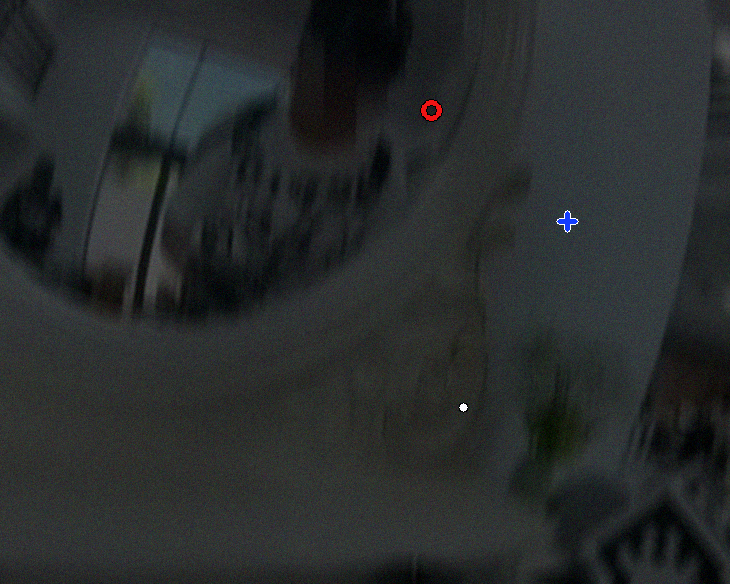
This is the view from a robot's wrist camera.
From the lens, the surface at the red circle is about 34.5 cm away.
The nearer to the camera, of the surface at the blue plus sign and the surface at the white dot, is the surface at the white dot.
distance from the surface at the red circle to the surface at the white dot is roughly 29.1 cm
